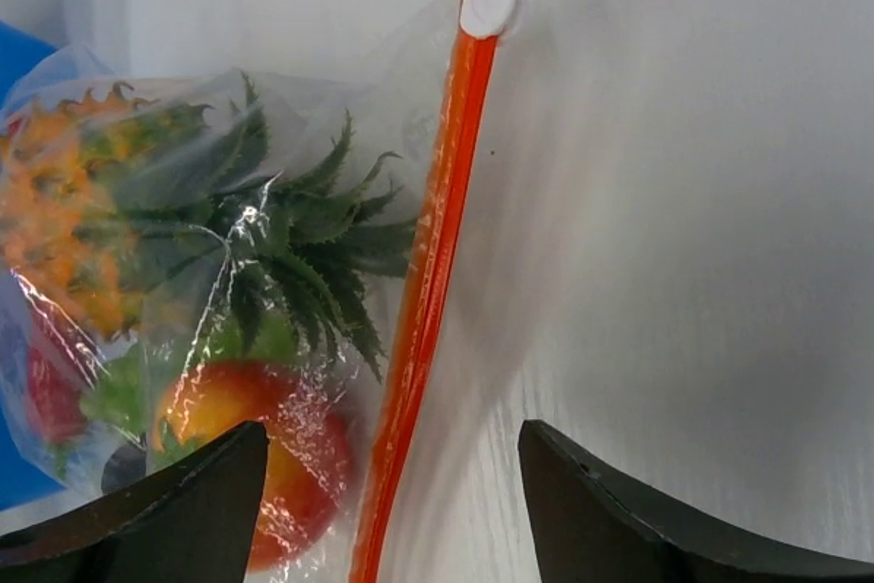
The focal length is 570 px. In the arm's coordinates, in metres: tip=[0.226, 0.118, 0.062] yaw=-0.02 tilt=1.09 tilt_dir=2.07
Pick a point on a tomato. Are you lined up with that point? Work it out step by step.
Tomato: at (282, 452)
Going straight down, the gripper lands at: (501, 417)
Gap right in the image ≈ -0.060 m
Gap up in the image ≈ -0.013 m
Image right, in the arm's axes = (cos(yaw), sin(yaw)) = (cos(-0.02), sin(-0.02)) = (1.000, -0.020)
Image up, in the arm's axes = (-sin(yaw), cos(yaw)) = (0.020, 1.000)
Move = gap right × image right + gap up × image up = -0.060 × (1.000, -0.020) + (-0.013) × (0.020, 1.000) = (-0.060, -0.012) m
Goal = tip + move = (0.226, 0.118) + (-0.060, -0.012) = (0.166, 0.106) m
Distance to move = √((-0.060)² + (-0.012)²) = 0.061 m
Lined up (within 0.02 m)? 0.061 ≥ 0.02, so no
